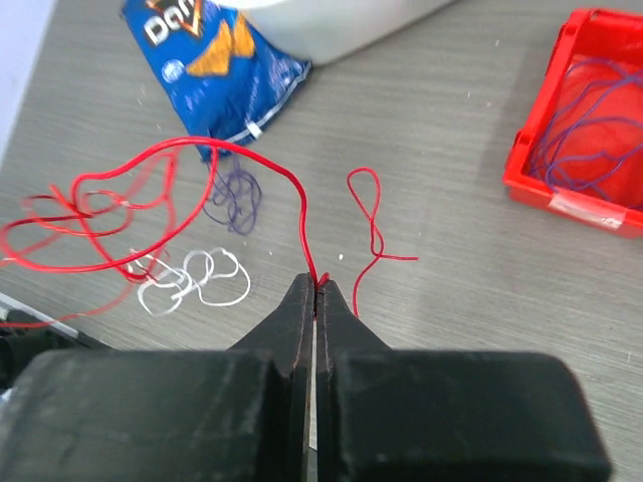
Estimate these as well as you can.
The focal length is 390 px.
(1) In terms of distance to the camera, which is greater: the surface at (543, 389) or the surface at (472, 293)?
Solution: The surface at (472, 293), I'd say.
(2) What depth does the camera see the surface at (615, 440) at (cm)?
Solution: That's 30.8 centimetres.
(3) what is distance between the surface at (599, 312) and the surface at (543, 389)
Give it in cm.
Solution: Around 36.1 centimetres, point to point.
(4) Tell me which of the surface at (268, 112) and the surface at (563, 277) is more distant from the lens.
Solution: The more distant is the surface at (268, 112).
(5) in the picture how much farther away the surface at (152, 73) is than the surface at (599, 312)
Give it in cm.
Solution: by 20.6 centimetres
